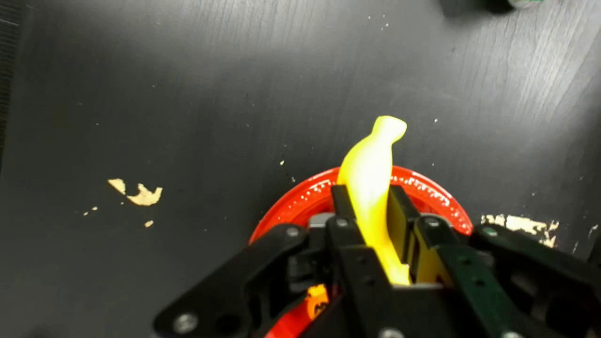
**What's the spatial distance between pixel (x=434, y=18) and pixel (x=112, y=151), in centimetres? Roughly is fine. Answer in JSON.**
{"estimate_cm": 27}

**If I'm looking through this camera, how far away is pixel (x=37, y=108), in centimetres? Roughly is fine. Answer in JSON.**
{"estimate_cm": 25}

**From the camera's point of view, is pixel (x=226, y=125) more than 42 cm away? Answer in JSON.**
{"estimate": false}

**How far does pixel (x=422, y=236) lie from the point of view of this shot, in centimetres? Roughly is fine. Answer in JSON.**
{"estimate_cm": 12}

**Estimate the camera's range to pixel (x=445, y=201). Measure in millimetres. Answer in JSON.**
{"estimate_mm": 248}

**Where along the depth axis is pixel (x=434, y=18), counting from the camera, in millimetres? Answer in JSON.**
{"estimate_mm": 270}

